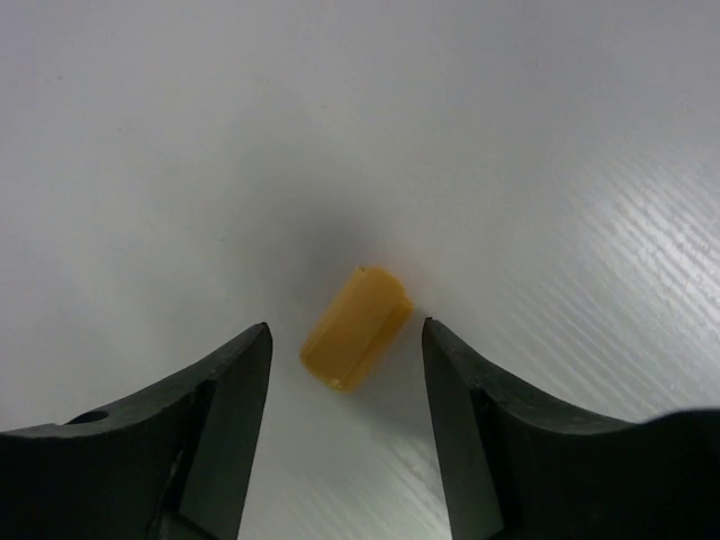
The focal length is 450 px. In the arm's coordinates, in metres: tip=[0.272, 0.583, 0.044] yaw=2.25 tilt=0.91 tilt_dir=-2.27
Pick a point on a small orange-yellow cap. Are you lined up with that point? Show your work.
Small orange-yellow cap: pixel (357, 329)
Spot straight below the gripper: (346, 330)
Gap right in the picture ≈ 0.006 m
Gap up in the picture ≈ 0.001 m
Picture right, in the arm's axes = (cos(yaw), sin(yaw)) = (cos(2.25), sin(2.25)) = (-0.628, 0.778)
Picture up, in the arm's axes = (-sin(yaw), cos(yaw)) = (-0.778, -0.628)
Move = gap right × picture right + gap up × picture up = 0.006 × (-0.628, 0.778) + 0.001 × (-0.778, -0.628) = (-0.005, 0.004) m
Goal = tip + move = (0.272, 0.583) + (-0.005, 0.004) = (0.267, 0.587) m
Length of the move = √((-0.005)² + 0.004²) = 0.006 m
Lined up (within 0.02 m)? 0.006 < 0.02, so yes
